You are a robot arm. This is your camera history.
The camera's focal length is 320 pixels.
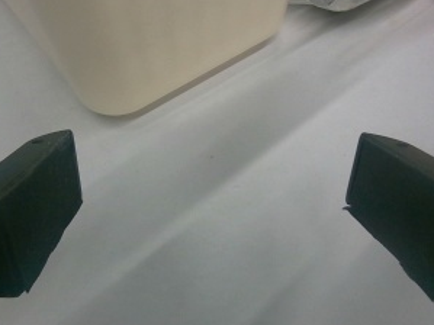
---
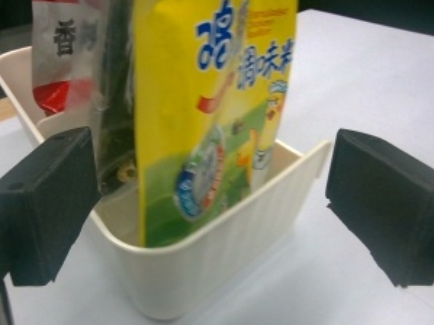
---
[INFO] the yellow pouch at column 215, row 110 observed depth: 0.13 m
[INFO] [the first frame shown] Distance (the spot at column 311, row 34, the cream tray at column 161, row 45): 0.11 m
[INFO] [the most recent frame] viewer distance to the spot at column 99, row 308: 0.18 m
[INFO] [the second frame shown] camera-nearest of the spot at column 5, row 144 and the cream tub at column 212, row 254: the cream tub at column 212, row 254
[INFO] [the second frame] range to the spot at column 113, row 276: 0.20 m
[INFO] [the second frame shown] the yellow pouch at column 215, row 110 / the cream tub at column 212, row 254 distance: 0.07 m
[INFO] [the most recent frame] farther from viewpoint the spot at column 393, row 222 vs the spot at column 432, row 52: the spot at column 432, row 52
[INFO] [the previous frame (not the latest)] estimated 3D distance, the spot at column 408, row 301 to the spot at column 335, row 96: 0.10 m
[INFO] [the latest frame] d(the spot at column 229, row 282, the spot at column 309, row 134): 0.18 m
